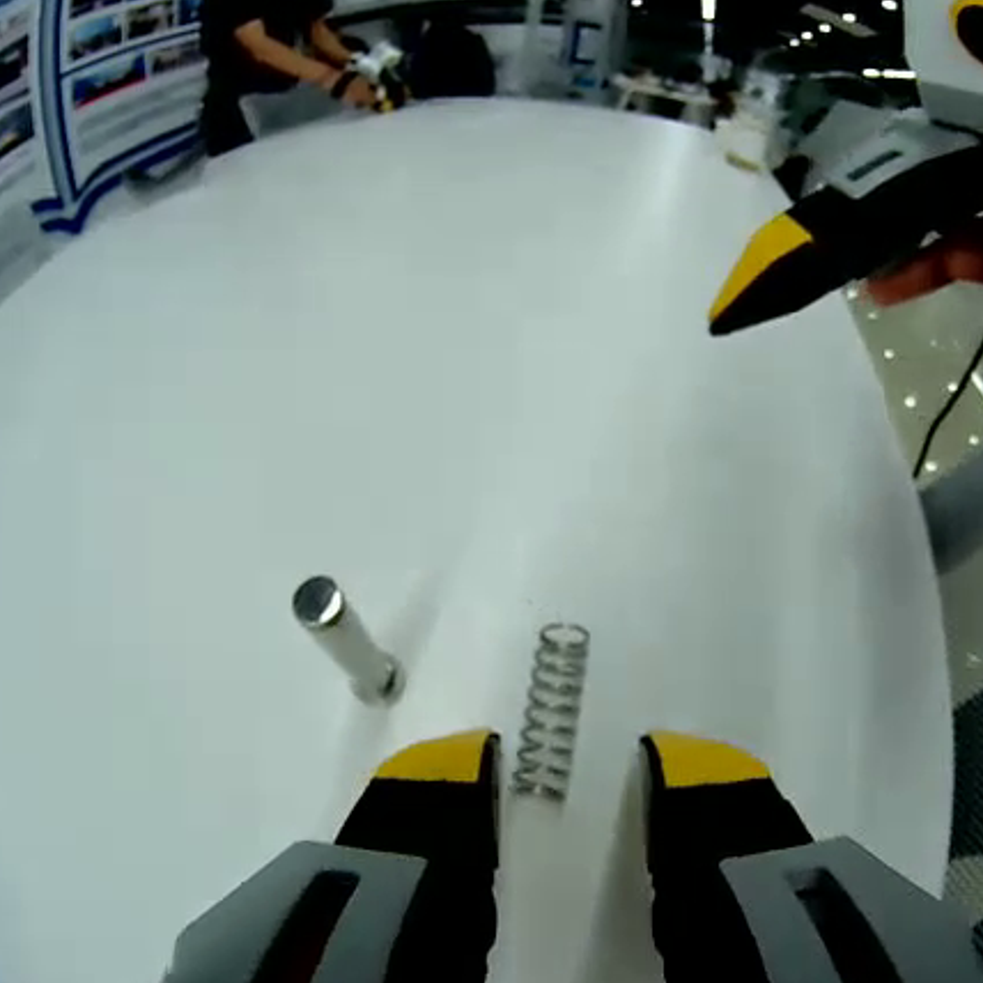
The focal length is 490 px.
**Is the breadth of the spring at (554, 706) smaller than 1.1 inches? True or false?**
True.

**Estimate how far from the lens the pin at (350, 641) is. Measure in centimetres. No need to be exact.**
The pin at (350, 641) appears at a camera distance of 10 centimetres.

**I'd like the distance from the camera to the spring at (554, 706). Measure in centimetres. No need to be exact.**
The camera sees the spring at (554, 706) at a depth of 14 centimetres.

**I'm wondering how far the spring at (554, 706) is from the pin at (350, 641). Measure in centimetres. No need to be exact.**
The actual distance between the pin at (350, 641) and the spring at (554, 706) is close to 7 centimetres.

